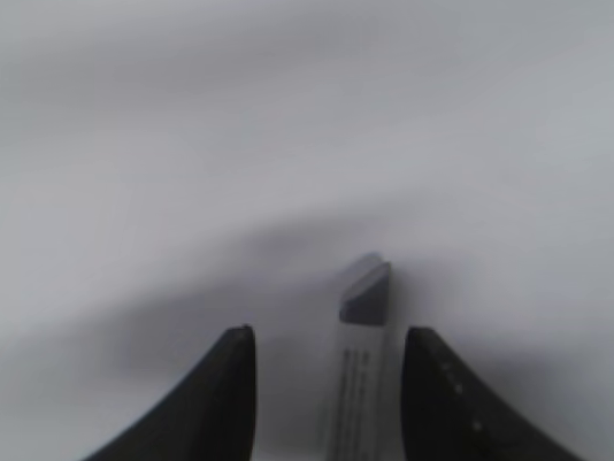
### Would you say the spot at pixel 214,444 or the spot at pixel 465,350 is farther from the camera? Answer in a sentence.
Seen from the camera, of the spot at pixel 214,444 and the spot at pixel 465,350 the further one is the spot at pixel 465,350.

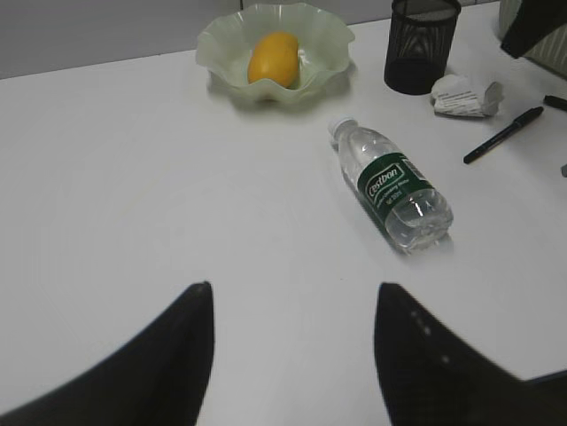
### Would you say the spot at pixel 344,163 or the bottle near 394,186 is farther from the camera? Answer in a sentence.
Seen from the camera, of the spot at pixel 344,163 and the bottle near 394,186 the further one is the spot at pixel 344,163.

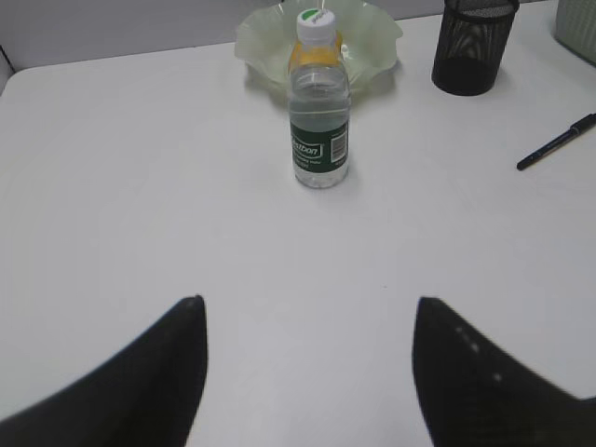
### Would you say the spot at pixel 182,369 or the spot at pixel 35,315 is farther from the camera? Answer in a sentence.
Seen from the camera, of the spot at pixel 182,369 and the spot at pixel 35,315 the further one is the spot at pixel 35,315.

